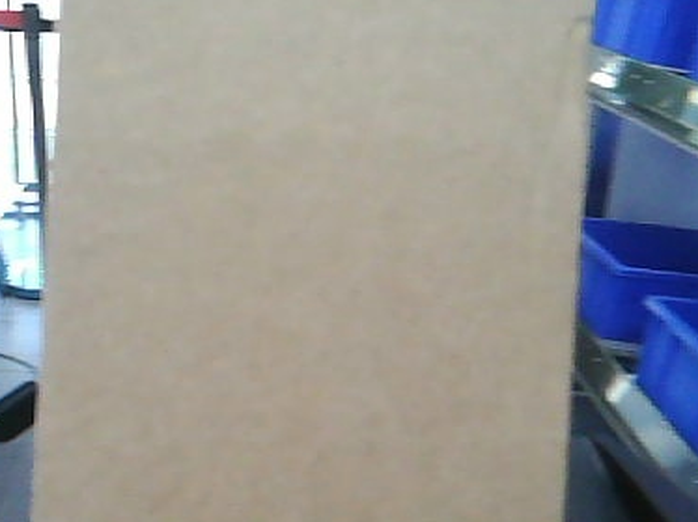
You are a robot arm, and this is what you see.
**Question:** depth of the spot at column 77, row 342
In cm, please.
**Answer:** ~7.9 cm

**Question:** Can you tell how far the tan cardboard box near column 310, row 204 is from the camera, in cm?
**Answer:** ~8.1 cm

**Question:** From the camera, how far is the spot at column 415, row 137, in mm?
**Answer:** ~81 mm

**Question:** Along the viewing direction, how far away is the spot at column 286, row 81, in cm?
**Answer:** ~8.0 cm

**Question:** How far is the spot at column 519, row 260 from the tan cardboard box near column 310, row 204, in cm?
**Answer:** ~1.9 cm

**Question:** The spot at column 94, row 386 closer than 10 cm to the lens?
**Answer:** Yes

